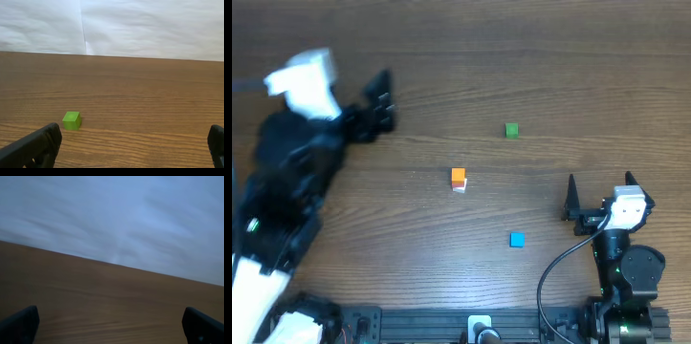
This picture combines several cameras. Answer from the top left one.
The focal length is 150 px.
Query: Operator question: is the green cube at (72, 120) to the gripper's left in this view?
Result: yes
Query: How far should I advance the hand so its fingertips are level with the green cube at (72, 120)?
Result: 0.154 meters or so.
